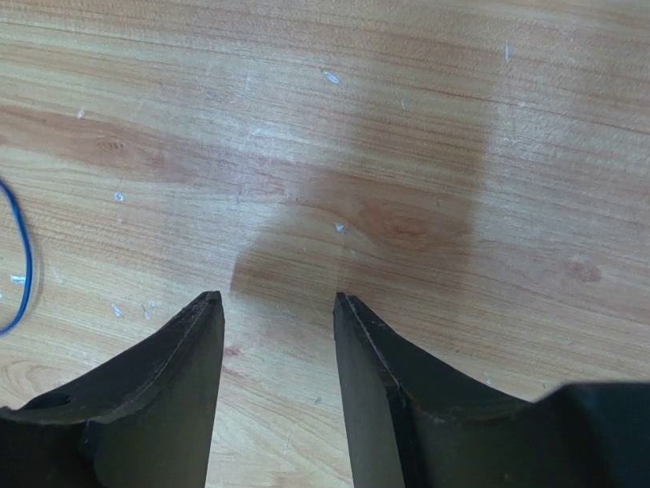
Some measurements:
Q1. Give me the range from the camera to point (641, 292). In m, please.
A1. Around 0.137 metres.

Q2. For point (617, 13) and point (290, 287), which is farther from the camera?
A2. Point (290, 287).

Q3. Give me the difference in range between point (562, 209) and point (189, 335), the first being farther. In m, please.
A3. Around 0.028 metres.

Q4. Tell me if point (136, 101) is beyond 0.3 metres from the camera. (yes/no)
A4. No.

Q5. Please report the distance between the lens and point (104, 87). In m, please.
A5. Around 0.143 metres.

